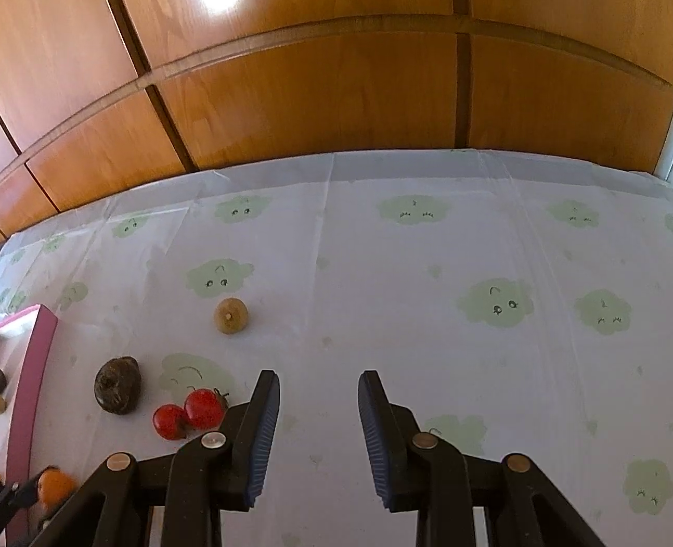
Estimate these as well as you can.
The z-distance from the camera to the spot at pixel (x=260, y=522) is 144 millimeters.
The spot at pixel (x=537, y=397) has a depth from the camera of 170 millimeters.
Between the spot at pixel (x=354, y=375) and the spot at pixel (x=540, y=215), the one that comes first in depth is the spot at pixel (x=354, y=375).
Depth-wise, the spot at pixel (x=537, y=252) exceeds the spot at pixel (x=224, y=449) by 175 millimeters.
